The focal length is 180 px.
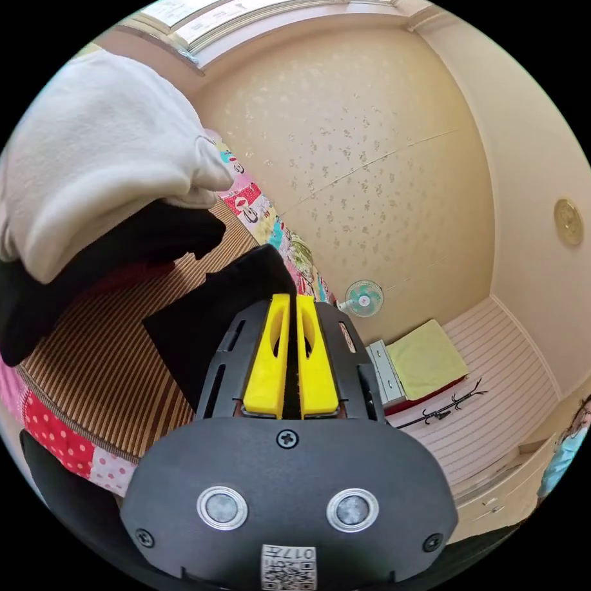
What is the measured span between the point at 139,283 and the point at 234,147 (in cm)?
175.3

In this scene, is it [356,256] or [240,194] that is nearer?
[240,194]

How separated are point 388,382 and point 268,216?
8.610ft

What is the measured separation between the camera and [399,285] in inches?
88.98

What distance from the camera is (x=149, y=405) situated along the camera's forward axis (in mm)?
219

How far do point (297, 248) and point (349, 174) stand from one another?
0.926 m

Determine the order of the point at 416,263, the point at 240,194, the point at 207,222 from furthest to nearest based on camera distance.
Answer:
1. the point at 416,263
2. the point at 240,194
3. the point at 207,222

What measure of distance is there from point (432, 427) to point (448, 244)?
8.705ft

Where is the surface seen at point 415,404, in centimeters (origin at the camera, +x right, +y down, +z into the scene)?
(188.7, 170.6, 218.2)

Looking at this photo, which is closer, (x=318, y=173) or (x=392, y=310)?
(x=318, y=173)

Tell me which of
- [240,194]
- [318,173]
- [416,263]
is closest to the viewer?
[240,194]

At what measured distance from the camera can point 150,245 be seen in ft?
0.573

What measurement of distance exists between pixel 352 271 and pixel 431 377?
2.007 metres

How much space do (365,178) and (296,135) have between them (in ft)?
2.598

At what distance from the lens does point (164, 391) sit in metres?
0.260

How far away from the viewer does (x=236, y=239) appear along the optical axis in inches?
31.49

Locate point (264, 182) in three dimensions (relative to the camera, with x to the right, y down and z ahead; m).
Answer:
(-0.301, -1.102, 1.557)

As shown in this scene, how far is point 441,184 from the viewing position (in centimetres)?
146.7

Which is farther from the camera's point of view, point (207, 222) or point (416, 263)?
point (416, 263)

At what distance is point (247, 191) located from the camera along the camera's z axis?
4.264 feet

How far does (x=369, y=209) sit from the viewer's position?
171.0cm

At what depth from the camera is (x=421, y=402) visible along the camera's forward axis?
2145 millimetres

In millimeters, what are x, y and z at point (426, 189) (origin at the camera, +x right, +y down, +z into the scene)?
(1493, -1203, 1534)
